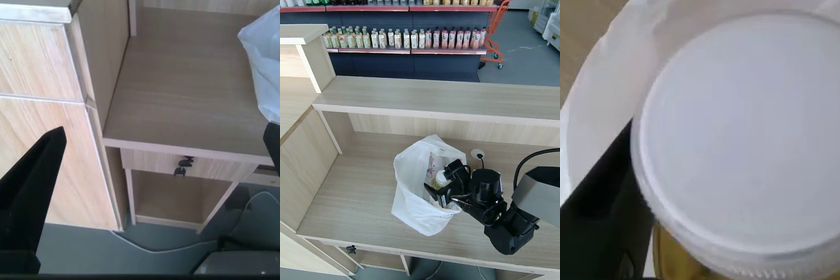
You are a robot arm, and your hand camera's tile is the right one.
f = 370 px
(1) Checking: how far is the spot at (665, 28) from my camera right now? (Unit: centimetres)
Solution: Around 22.3 centimetres
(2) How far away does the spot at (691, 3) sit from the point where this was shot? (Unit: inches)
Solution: Around 9.1 inches
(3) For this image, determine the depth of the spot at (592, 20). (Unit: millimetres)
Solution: Around 313 millimetres
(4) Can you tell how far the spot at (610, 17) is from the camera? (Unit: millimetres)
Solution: Around 310 millimetres
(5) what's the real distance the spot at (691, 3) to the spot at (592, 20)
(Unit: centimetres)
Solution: Around 11.5 centimetres
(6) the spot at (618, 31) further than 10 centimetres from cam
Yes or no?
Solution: Yes
